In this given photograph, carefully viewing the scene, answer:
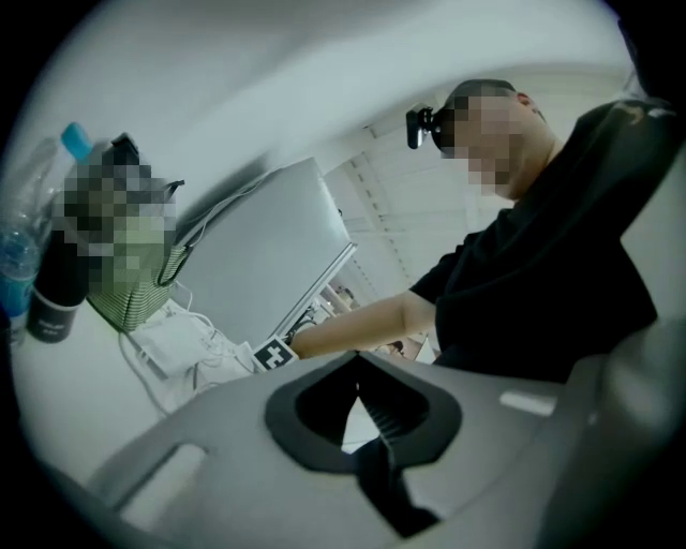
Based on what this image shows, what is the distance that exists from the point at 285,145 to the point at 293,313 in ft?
2.53

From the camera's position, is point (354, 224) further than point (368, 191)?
Yes

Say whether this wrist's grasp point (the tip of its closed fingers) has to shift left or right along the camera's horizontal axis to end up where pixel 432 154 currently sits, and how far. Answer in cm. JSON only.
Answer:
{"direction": "right", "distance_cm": 83.5}

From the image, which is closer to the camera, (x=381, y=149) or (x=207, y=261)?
(x=207, y=261)

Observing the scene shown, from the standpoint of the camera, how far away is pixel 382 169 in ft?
5.81

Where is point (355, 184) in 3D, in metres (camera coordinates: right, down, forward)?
(0.126, -1.223, 2.091)

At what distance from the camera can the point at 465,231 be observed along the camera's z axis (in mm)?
1655

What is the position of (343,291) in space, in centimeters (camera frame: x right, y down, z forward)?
(-7.0, 47.4, 418.2)

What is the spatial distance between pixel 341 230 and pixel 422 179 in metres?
1.41

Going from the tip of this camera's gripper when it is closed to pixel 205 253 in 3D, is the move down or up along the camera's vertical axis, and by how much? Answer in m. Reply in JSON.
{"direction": "up", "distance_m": 0.112}

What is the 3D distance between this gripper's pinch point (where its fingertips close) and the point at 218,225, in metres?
0.53

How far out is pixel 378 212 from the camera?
237.6 centimetres

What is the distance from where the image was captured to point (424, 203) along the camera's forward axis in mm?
1762

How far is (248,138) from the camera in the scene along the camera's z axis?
31.7cm

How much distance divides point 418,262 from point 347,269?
2096mm

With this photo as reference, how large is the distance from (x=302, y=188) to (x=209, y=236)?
0.37 meters

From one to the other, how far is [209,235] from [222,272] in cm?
12.7

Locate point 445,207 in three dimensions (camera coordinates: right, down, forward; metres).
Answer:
(1.138, -0.753, 1.626)

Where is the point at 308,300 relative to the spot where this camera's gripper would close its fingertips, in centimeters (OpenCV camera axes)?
(-18.8, 7.9, 64.0)

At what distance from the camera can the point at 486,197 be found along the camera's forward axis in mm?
1220

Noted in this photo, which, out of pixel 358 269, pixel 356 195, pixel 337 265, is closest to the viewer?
pixel 337 265

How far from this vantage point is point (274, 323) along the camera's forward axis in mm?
654

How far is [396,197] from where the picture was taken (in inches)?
77.82

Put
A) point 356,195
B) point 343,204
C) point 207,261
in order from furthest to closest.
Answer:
point 343,204 → point 356,195 → point 207,261

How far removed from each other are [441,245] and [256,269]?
2288 mm

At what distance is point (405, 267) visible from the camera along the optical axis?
3.02 meters

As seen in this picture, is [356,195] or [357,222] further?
[357,222]
